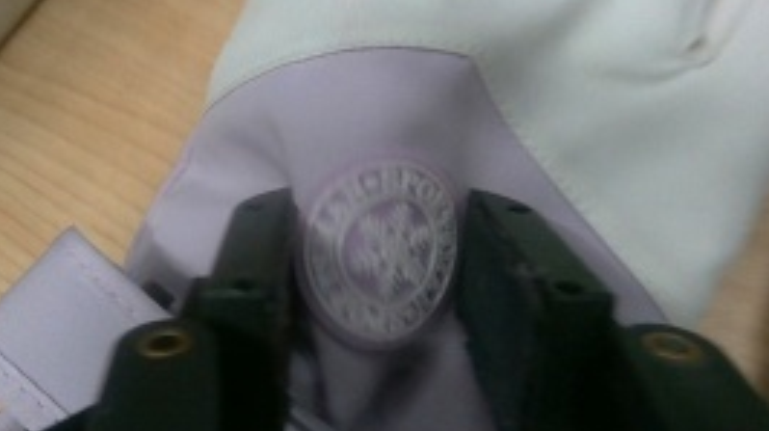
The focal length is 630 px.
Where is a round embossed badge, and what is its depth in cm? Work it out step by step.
Location: (380, 250)
Endpoints: (380, 166), (380, 342)
Apparent size = 342 − 166 = 176 px
Physical size ≈ 3.0 cm
Distance from the camera = focal length × physical size / apparent size = 630 × 3.0 / 176 = 10.7 cm
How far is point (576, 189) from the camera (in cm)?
13.9
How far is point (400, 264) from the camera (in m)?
0.101
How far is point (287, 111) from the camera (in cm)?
11.6
